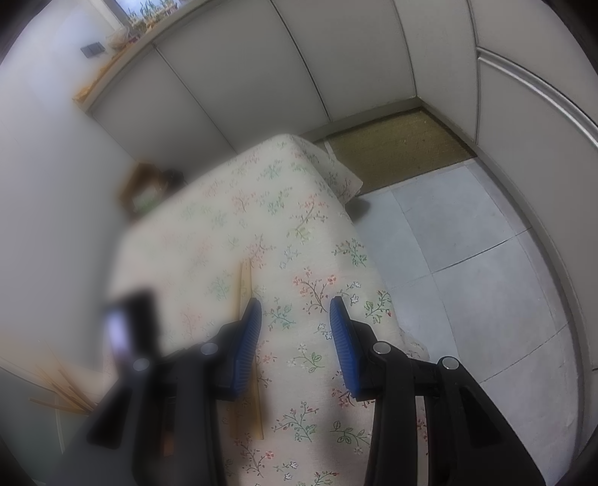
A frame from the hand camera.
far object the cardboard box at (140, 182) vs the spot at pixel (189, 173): the spot at pixel (189, 173)
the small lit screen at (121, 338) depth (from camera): 13.7 cm
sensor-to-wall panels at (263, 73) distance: 64.9 cm
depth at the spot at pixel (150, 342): 14.1 cm
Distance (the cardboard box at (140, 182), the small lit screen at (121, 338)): 82.4 cm
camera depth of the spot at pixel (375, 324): 21.5 cm
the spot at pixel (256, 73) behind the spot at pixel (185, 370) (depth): 58.2 cm
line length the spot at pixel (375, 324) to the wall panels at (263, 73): 82.5 cm
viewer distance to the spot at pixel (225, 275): 33.1 cm
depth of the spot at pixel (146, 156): 81.1 cm
